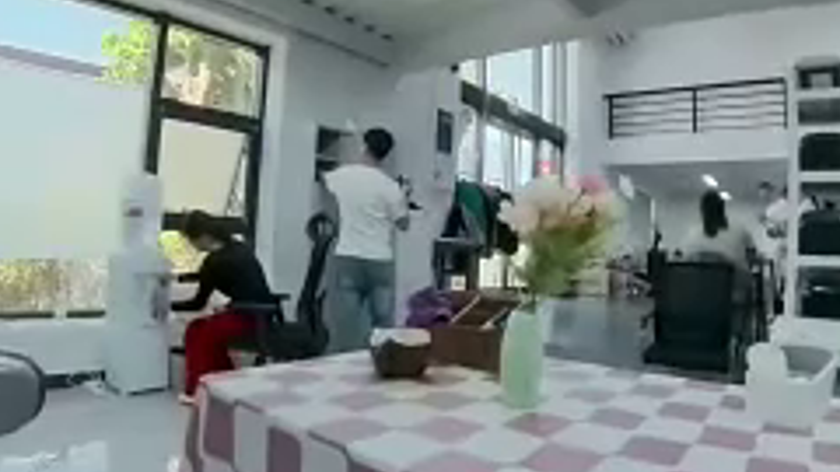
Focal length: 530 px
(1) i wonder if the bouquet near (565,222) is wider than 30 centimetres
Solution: no
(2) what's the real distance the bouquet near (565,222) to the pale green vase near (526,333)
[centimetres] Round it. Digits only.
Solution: 15
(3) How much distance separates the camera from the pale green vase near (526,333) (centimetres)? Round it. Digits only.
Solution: 65
